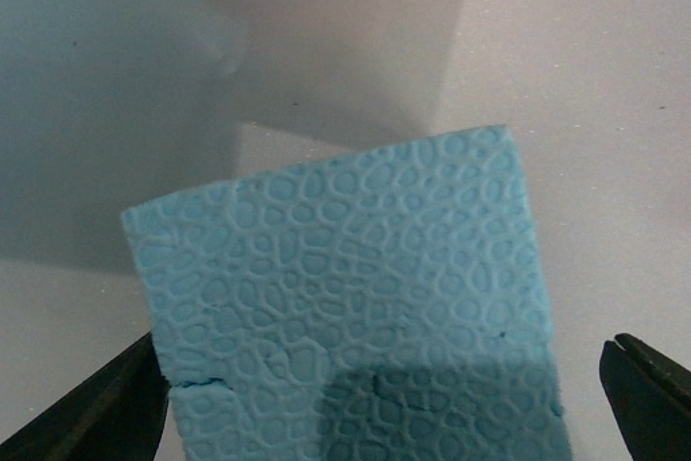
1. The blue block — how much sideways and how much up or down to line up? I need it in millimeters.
8 left; 18 up
